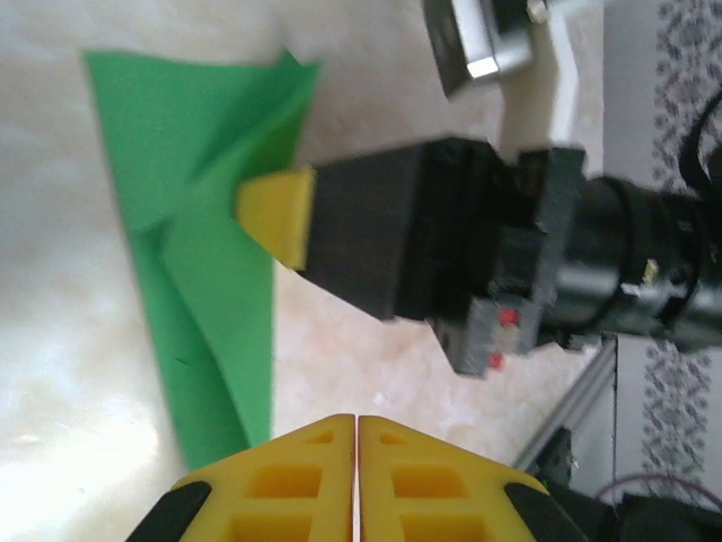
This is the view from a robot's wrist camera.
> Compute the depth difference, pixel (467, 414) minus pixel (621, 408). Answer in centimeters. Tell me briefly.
Around -31.7 cm, I think.
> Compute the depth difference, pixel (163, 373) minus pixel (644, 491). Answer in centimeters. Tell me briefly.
Around -48.3 cm, I think.
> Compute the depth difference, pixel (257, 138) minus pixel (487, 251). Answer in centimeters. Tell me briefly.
Around 4.1 cm, I think.
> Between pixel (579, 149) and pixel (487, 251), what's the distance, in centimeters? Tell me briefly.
I'd say 3.4 cm.
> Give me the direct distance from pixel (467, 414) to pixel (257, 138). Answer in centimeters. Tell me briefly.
About 24.2 cm, straight-line.
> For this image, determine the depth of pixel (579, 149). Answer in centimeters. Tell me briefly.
Estimated at 11.3 cm.
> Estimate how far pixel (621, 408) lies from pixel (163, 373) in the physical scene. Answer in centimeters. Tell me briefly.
Approximately 67.7 cm.
